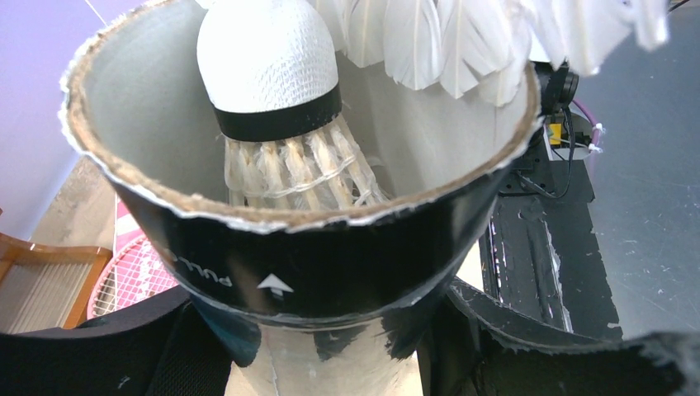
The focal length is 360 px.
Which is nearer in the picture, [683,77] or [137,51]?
[137,51]

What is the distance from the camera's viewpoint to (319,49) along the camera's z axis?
8.2 centimetres

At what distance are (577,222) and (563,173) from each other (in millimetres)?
71

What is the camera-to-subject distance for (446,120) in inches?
3.35

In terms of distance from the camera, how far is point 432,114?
0.089 meters

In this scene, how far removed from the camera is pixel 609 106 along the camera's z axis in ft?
1.624

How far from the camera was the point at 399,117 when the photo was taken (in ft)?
0.322

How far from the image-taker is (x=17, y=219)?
57.6 cm

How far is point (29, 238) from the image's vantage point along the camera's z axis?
58.7cm

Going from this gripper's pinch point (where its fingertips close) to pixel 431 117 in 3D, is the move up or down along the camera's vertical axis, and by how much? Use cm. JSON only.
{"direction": "up", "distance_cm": 4.6}

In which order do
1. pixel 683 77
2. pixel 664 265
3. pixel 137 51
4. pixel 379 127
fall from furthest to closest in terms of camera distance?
1. pixel 683 77
2. pixel 664 265
3. pixel 379 127
4. pixel 137 51

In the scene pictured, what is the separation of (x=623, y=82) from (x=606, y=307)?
0.347 meters

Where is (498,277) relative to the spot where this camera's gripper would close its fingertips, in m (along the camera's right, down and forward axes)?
(0.172, 0.062, 0.257)

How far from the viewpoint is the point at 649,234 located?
393 millimetres

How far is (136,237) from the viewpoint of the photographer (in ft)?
1.615

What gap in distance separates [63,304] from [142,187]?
60.2cm

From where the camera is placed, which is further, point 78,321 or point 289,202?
point 78,321

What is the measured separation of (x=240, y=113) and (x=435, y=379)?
10.2 centimetres

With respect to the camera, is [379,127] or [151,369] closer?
[151,369]

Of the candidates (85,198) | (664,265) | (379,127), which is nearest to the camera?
(379,127)

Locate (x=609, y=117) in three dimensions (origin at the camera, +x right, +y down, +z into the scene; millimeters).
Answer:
(352, -116, 486)

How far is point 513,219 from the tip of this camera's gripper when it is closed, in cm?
35.3

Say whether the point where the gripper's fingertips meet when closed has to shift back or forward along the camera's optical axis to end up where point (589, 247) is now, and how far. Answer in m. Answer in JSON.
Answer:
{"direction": "forward", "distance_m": 0.249}

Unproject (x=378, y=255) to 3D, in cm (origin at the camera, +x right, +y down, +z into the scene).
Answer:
(0.3, 0.7, 4.9)

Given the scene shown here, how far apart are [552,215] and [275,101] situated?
432 mm

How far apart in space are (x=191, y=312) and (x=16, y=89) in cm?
74.4

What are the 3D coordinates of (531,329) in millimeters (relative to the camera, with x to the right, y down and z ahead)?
(39, 28, 78)
